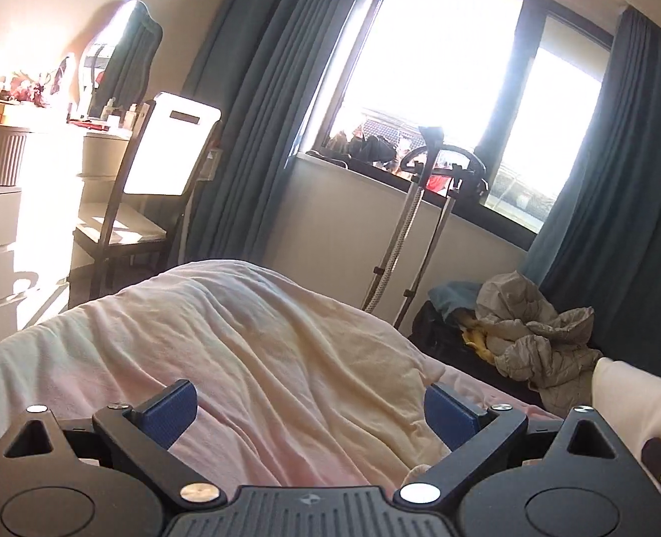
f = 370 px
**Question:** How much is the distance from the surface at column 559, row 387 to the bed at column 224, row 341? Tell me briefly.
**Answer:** 1.19 m or so.

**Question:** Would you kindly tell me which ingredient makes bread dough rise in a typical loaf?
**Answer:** Yeast

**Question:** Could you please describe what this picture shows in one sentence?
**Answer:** A gripper is held in front of a bed with a rumpled pastel cover in a sunlit bedroom, with a chair and mirror on the left, a window with dark curtains behind, and a heap of fabric on the right.

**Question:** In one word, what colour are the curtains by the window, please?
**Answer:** Blue

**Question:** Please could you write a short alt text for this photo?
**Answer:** Sunny bedroom with an unmade bed, seen from behind a gripper.

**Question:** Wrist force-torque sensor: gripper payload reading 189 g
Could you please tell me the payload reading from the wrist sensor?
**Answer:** The payload reading is 189 g.

